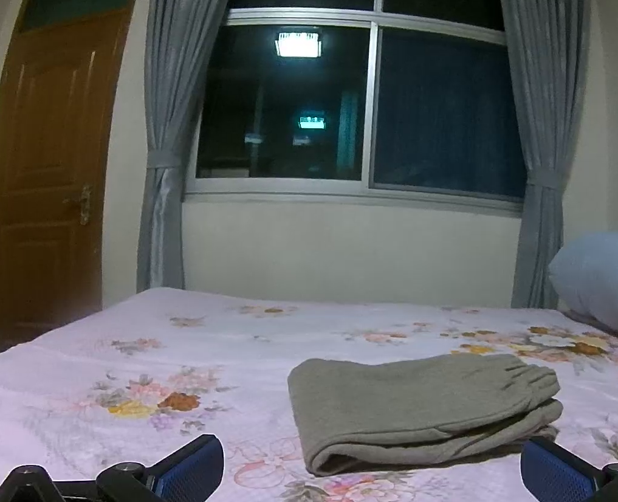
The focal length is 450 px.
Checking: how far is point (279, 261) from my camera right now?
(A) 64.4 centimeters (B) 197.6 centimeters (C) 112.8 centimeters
B
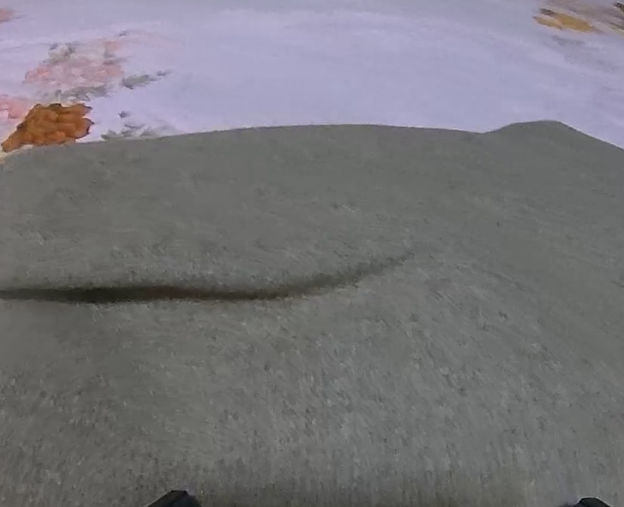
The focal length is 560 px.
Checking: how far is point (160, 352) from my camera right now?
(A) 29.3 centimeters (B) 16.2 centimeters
B
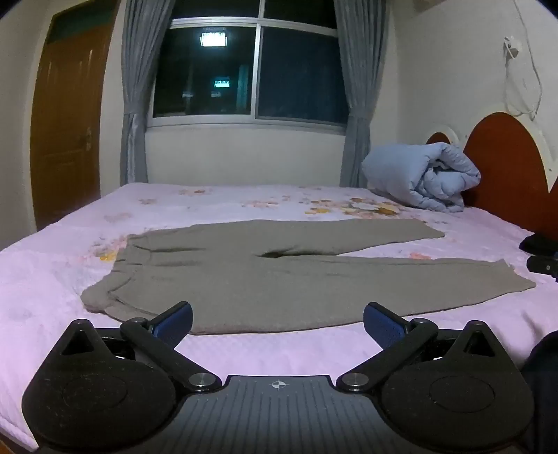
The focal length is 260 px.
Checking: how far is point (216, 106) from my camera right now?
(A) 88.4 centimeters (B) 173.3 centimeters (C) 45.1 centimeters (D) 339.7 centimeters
B
